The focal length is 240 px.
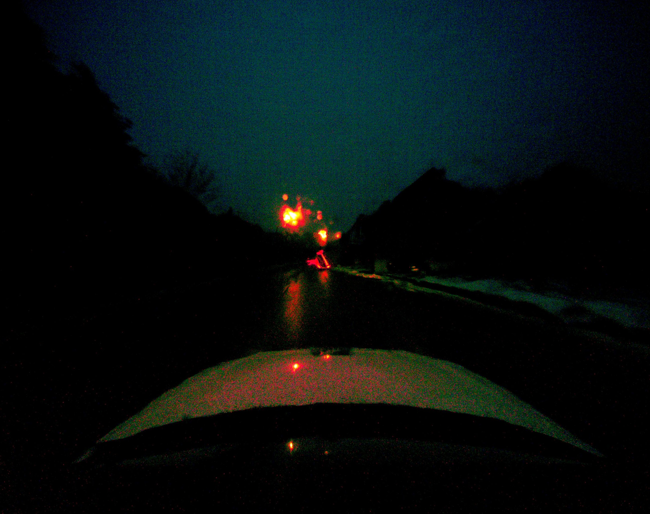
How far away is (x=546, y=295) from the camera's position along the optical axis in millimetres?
7771

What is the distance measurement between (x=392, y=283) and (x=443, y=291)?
4.23m

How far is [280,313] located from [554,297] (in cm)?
825

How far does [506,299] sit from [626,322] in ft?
9.85

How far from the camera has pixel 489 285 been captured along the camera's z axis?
10.2 meters

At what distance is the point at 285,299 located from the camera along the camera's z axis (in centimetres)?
898

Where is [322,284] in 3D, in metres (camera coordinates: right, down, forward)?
(-0.39, 1.62, 13.75)

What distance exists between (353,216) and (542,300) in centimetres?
3004

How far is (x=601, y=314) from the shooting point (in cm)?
559

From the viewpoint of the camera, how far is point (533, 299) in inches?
289

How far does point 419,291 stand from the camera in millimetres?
10709

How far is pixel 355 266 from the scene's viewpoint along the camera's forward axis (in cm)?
3053

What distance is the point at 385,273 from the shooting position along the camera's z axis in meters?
20.3

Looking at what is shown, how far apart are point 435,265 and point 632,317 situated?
11908 mm

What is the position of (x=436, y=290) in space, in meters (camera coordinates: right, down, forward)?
(4.59, 1.49, 10.44)

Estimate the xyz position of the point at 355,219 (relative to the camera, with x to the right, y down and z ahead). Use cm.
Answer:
(374, -525, 3556)

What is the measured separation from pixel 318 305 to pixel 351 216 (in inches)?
1169

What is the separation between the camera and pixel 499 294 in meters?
8.51
